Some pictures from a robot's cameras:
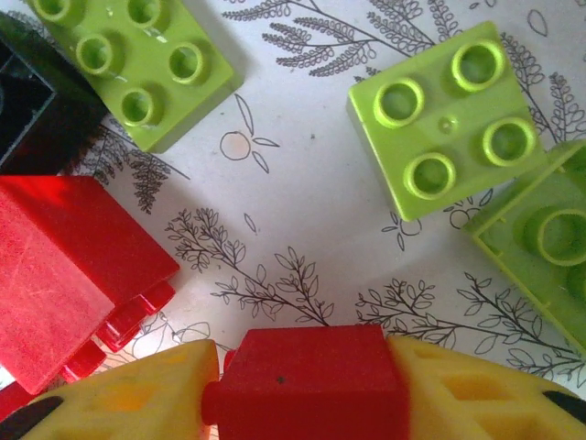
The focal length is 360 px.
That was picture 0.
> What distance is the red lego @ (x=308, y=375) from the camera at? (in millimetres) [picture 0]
roughly 75 mm
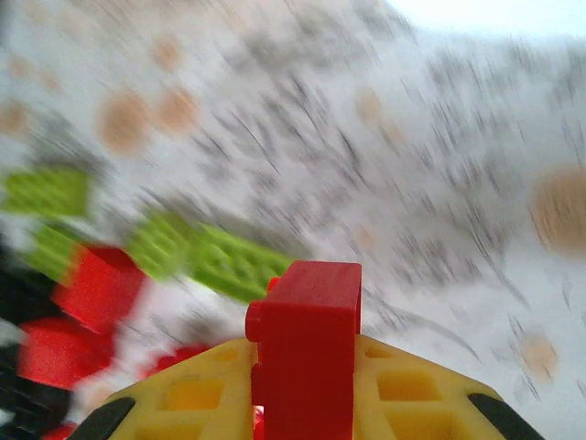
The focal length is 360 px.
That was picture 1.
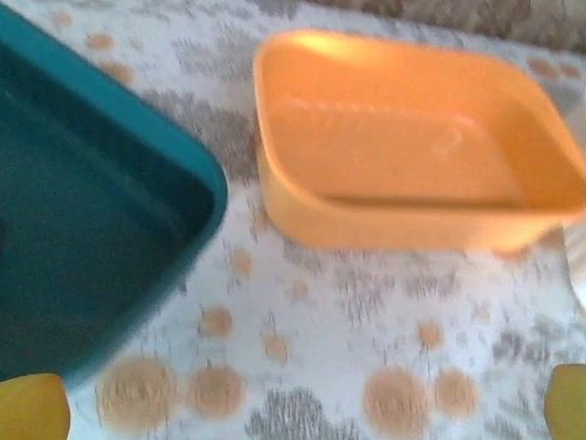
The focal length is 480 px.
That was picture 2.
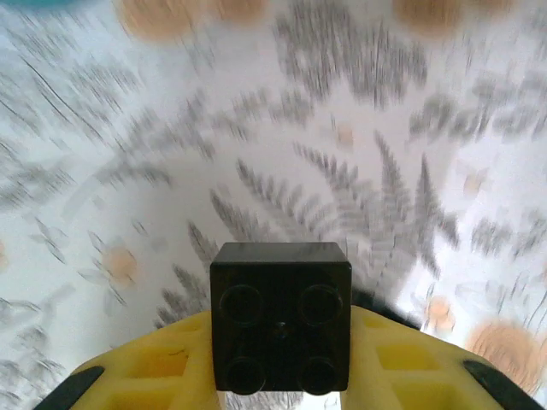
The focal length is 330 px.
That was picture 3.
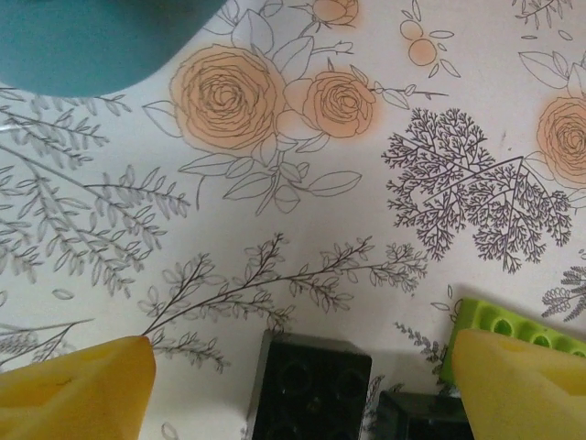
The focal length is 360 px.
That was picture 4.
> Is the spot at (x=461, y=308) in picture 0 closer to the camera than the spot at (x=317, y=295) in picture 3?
no
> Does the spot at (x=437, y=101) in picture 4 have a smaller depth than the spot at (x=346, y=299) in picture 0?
no
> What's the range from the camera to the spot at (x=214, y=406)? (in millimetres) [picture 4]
roughly 115 mm
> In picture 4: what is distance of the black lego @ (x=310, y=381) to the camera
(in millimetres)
roughly 102 mm
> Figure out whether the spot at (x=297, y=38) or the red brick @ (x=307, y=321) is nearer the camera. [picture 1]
the red brick @ (x=307, y=321)
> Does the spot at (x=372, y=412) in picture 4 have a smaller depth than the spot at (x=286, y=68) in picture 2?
yes
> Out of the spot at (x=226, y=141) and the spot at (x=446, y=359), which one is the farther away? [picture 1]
the spot at (x=226, y=141)
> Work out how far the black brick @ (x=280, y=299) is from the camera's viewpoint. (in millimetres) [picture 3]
roughly 75 mm
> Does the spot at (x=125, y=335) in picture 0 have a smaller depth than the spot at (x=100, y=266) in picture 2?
yes
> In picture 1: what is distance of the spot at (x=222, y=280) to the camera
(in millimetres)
roughly 196 mm
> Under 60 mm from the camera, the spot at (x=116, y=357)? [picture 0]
no
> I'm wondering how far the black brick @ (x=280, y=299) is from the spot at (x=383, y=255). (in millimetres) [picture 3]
roughly 105 mm
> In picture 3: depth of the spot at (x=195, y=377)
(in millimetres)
roughly 61 mm
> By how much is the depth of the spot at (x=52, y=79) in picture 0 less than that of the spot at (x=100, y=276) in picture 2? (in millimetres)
199 mm
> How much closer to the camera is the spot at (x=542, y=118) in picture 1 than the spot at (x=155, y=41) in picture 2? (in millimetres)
241 mm
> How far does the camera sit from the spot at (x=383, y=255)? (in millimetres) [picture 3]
roughly 166 mm
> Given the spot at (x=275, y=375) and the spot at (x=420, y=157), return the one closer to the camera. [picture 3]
the spot at (x=275, y=375)
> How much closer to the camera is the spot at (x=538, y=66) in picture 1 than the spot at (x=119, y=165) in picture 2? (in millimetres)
151 mm
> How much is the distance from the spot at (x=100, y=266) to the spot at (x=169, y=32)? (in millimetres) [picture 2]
roughly 229 mm
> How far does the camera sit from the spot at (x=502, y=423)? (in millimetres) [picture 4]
roughly 72 mm
